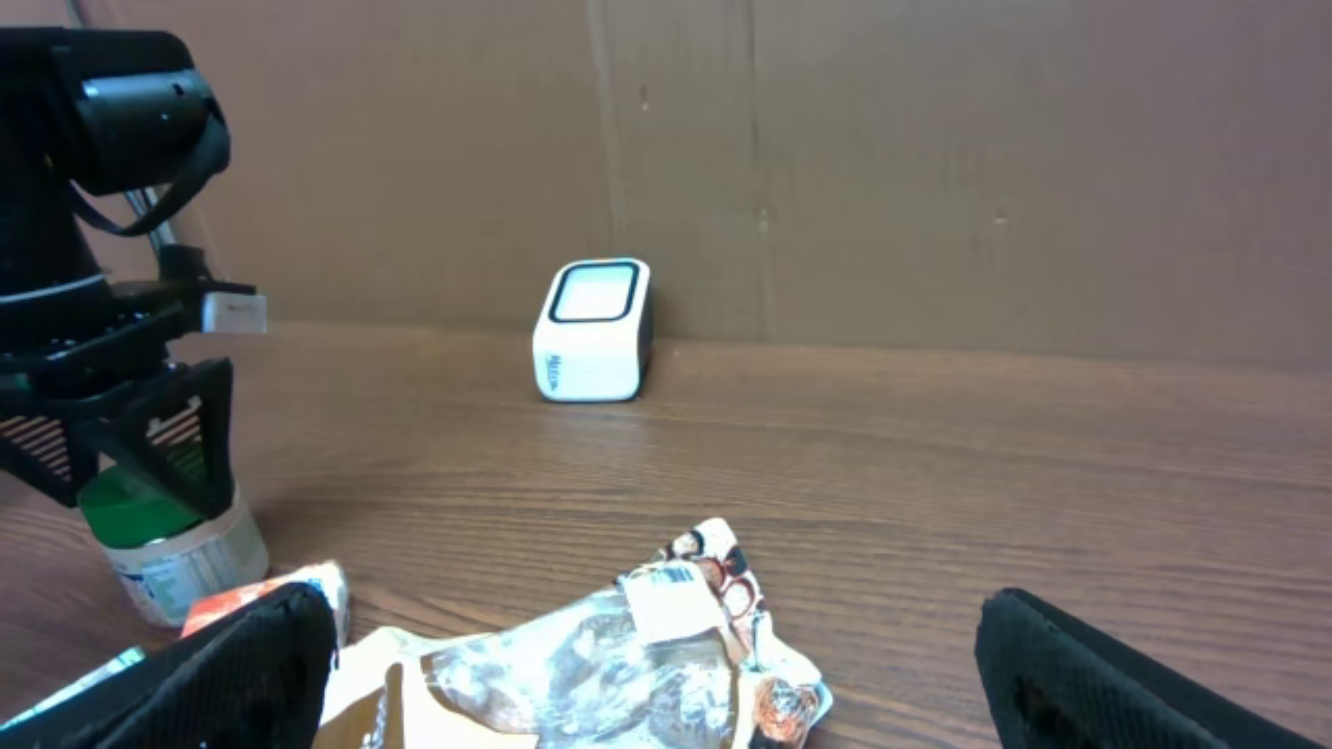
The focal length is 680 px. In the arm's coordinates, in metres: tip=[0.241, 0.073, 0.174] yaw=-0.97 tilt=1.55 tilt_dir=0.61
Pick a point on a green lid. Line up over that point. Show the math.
Green lid: pixel (132, 512)
Where the gripper would land: below the picture
Offset right in the picture ≈ -0.277 m
Offset up in the picture ≈ 0.196 m
Picture right, in the arm's axes = (cos(yaw), sin(yaw)) = (cos(-0.97), sin(-0.97)) = (0.565, -0.825)
Picture up, in the arm's axes = (-sin(yaw), cos(yaw)) = (0.825, 0.565)
Move = offset right × picture right + offset up × picture up = -0.277 × (0.565, -0.825) + 0.196 × (0.825, 0.565) = (0.005, 0.339) m
Goal = tip + move = (0.241, 0.073) + (0.005, 0.339) = (0.246, 0.412) m
Length of the move = √(0.005² + 0.339²) = 0.339 m
Lined up already (within 0.02 m)? 0.339 ≥ 0.02, so no
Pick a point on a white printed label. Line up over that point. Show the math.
White printed label: pixel (673, 602)
Where the gripper would land: below the picture
Offset right in the picture ≈ -0.011 m
Offset up in the picture ≈ 0.163 m
Picture right, in the arm's axes = (cos(yaw), sin(yaw)) = (cos(-0.97), sin(-0.97)) = (0.565, -0.825)
Picture up, in the arm's axes = (-sin(yaw), cos(yaw)) = (0.825, 0.565)
Move = offset right × picture right + offset up × picture up = -0.011 × (0.565, -0.825) + 0.163 × (0.825, 0.565) = (0.128, 0.101) m
Goal = tip + move = (0.241, 0.073) + (0.128, 0.101) = (0.369, 0.174) m
Length of the move = √(0.128² + 0.101²) = 0.163 m
Lined up already (within 0.02 m)? 0.163 ≥ 0.02, so no
